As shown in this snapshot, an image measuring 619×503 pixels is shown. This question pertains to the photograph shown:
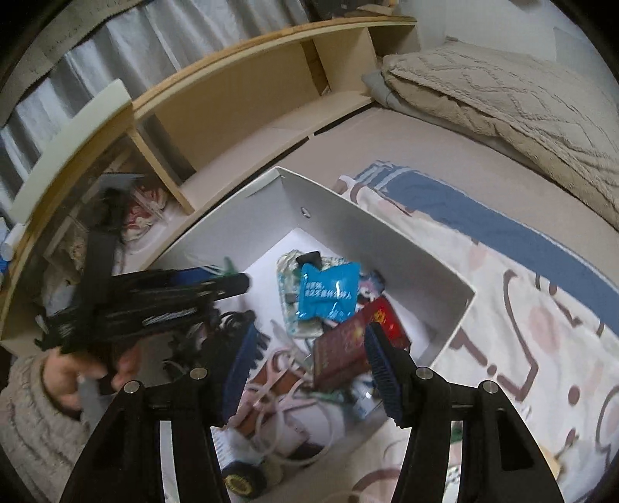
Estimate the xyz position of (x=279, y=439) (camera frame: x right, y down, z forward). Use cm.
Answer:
(-3.1, 16.8, 18.7)

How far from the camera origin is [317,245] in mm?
339

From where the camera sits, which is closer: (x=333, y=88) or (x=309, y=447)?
(x=309, y=447)

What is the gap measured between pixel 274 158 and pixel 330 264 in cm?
36.7

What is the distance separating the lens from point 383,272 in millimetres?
250

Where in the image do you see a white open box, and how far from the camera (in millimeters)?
(348, 217), 236 millimeters

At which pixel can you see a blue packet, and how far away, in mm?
(329, 294), 244 mm

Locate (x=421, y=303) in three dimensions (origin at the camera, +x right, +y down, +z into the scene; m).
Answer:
(0.111, 0.037, 0.223)

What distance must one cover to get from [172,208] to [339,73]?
715 mm

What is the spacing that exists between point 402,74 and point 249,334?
689 millimetres

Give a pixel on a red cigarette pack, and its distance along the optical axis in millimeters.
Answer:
(348,348), 193 millimeters

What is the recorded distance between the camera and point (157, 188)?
466 mm

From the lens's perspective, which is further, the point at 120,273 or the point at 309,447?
the point at 120,273

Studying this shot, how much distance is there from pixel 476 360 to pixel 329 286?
0.188 meters

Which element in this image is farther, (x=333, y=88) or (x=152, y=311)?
(x=333, y=88)

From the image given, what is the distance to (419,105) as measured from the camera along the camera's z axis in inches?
18.41

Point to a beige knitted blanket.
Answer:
[503, 101]

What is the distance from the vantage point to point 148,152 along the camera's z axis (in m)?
0.335

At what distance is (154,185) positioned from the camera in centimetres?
45.6

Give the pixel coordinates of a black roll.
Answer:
[244,480]

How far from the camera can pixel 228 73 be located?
20.01 inches

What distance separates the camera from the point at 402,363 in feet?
0.274
